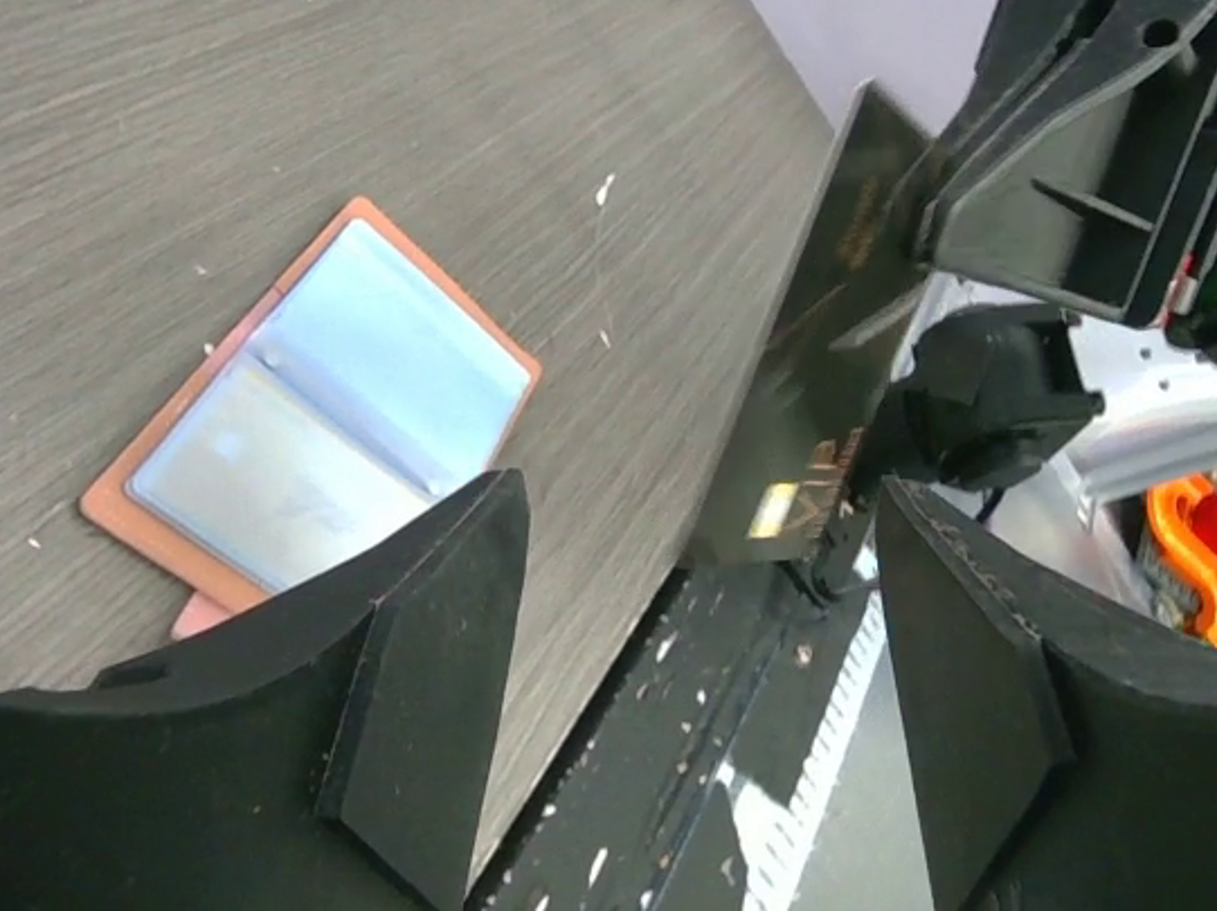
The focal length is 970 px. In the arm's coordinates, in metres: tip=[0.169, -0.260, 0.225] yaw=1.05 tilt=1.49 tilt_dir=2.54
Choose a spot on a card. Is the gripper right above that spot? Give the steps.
Card: pixel (840, 349)
Spot straight below the gripper: (172, 729)
Offset right in the picture ≈ 0.027 m
Offset up in the picture ≈ 0.035 m
Picture right, in the arm's axes = (cos(yaw), sin(yaw)) = (cos(1.05), sin(1.05)) = (0.498, 0.867)
Picture up, in the arm's axes = (-sin(yaw), cos(yaw)) = (-0.867, 0.498)
Move = offset right × picture right + offset up × picture up = 0.027 × (0.498, 0.867) + 0.035 × (-0.867, 0.498) = (-0.017, 0.041) m
New position = tip + move = (0.169, -0.260) + (-0.017, 0.041) = (0.152, -0.219) m
Distance to move = √((-0.017)² + 0.041²) = 0.044 m
Lined up (within 0.02 m)? 0.044 ≥ 0.02, so no
